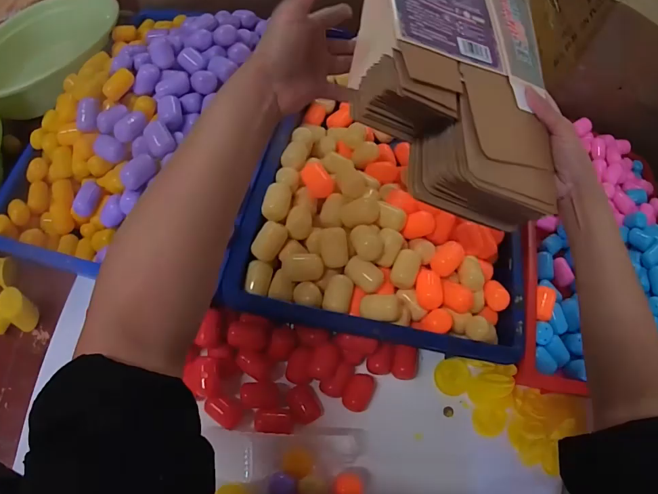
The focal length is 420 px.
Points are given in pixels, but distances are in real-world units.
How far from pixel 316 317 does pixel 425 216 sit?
0.188 m

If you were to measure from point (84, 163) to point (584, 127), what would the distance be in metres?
0.864

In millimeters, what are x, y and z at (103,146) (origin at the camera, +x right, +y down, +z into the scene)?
(-295, -135, 478)

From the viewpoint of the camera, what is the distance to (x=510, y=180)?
12.45 inches

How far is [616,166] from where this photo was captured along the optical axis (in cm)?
63.6

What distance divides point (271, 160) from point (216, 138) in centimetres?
27.8

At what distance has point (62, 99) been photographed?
0.512 m

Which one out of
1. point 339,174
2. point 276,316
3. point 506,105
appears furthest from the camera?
point 339,174

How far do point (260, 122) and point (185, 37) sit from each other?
14.64 inches

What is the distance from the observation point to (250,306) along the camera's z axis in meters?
0.464

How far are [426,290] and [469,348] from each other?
8.8 centimetres

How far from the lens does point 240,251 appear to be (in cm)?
47.2

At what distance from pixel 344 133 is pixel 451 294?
0.306 meters

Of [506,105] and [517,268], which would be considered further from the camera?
[517,268]

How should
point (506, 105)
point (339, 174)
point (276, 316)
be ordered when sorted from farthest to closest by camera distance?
point (339, 174)
point (276, 316)
point (506, 105)

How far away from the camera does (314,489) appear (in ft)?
1.268

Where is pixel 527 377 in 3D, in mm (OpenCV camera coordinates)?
(254, 165, 472)

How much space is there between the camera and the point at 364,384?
0.475m

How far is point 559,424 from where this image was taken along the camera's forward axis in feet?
1.550

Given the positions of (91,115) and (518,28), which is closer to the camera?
(518,28)

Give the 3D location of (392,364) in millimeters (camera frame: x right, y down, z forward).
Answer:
(78, 145, 497)

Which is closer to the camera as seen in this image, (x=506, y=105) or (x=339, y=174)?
(x=506, y=105)

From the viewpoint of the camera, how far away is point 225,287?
1.496 ft
